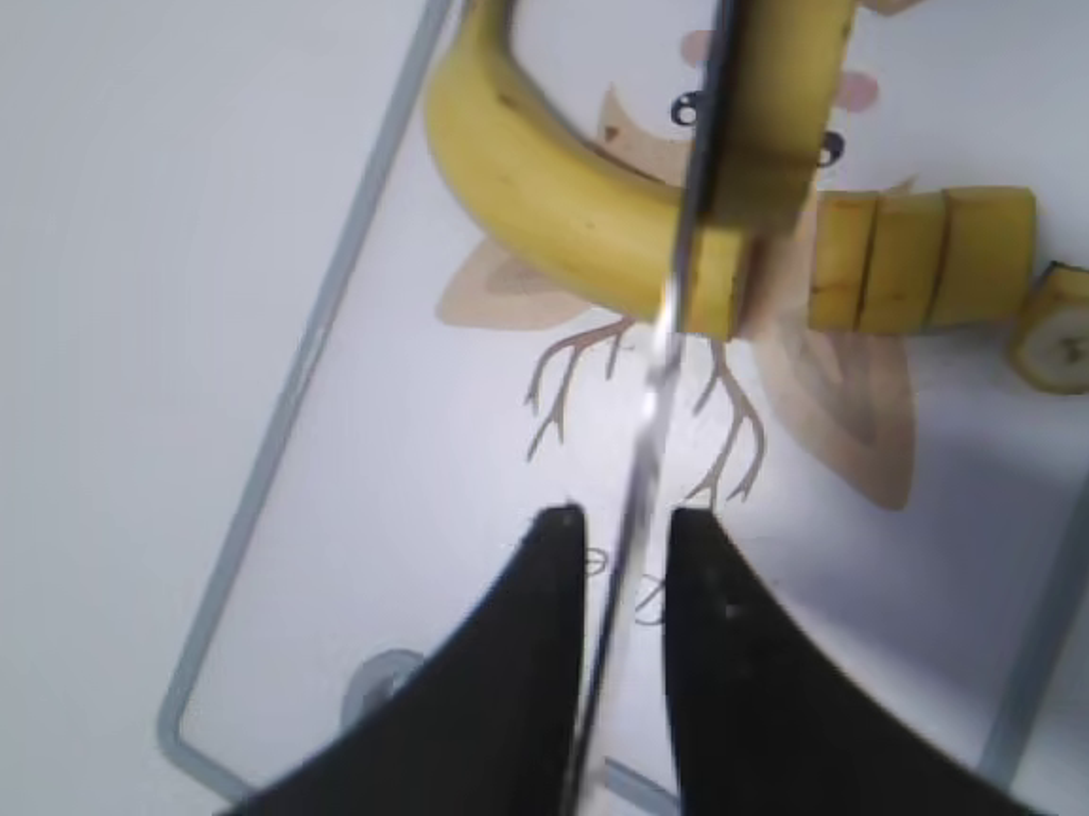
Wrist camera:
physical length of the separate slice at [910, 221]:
1.2 inches
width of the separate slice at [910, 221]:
0.6 inches
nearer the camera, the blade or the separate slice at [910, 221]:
the separate slice
